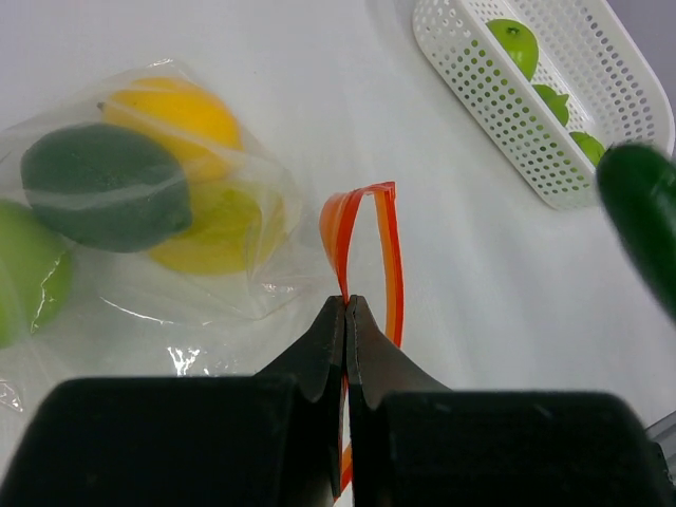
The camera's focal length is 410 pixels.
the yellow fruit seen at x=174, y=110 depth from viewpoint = 10.3 inches.
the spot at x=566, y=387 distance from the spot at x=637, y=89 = 15.4 inches.
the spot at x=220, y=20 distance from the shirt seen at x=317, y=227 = Not in frame.
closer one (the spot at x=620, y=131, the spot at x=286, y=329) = The spot at x=286, y=329.
